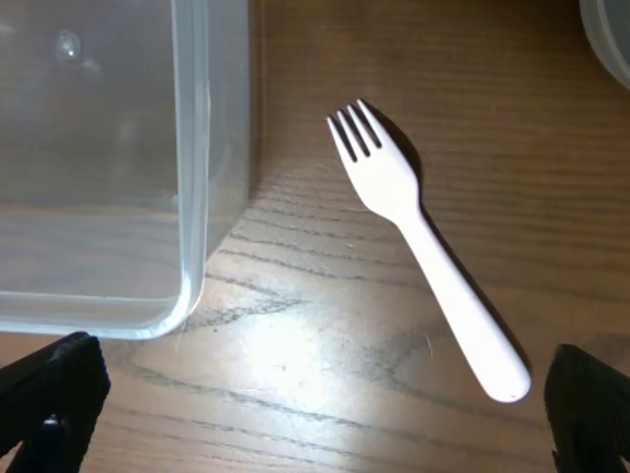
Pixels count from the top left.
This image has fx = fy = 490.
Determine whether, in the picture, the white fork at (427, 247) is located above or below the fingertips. Above.
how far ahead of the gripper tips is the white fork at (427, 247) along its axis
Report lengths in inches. Roughly 4.8 inches.
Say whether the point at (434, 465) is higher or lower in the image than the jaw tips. Lower.
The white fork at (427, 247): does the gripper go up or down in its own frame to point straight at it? Down.
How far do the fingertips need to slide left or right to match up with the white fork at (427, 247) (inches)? Right by 1.9 inches.
